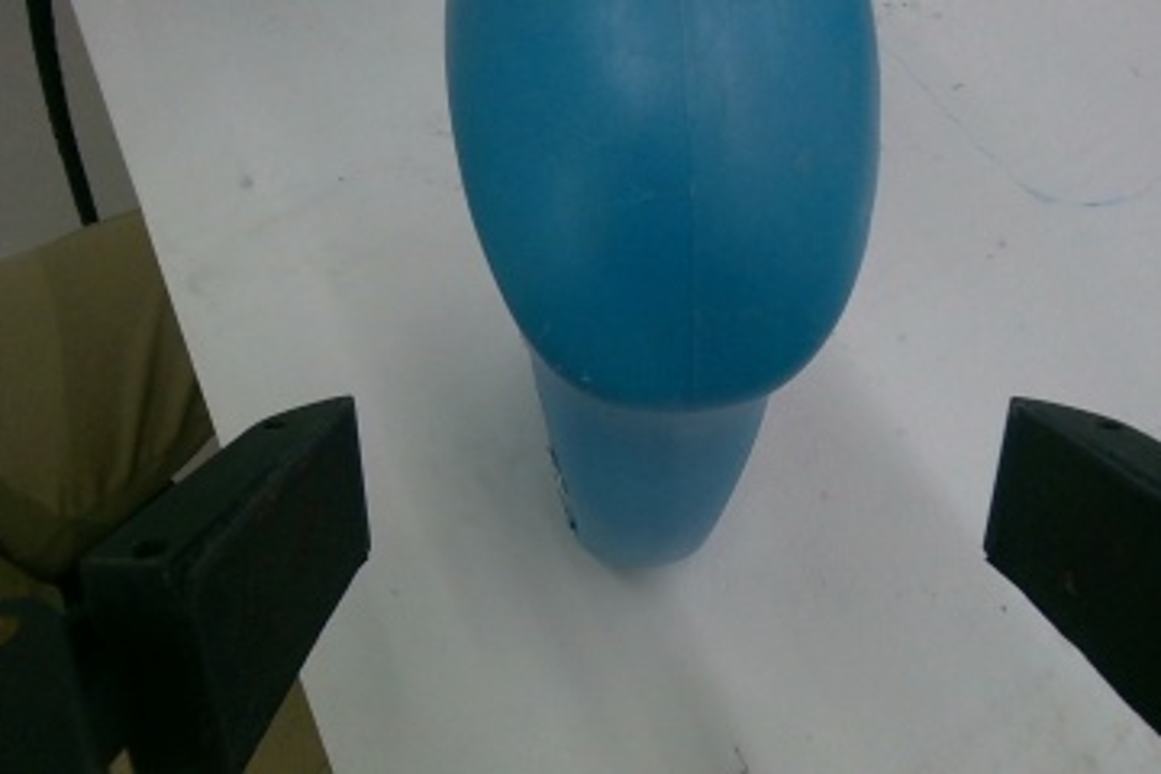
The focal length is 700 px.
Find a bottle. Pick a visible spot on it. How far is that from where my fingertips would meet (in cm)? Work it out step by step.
Where the fingertips would meet: pixel (664, 426), depth ≈ 11.2 cm
Bottle: pixel (659, 243), depth ≈ 7.3 cm
Forward = object depth - fingertip depth = 7.3 - 11.2 = -3.9 cm
Right of the fingertips ≈ -0.4 cm
Down from the fingertips ≈ -2.1 cm
Total distance = sqrt(forward^2 + right^2 + down^2) = sqrt((-3.9)^2 + (-0.4)^2 + (-2.1)^2) = 4.4 cm
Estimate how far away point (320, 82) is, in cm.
29.5
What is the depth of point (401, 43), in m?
0.303
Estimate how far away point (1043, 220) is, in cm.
26.2
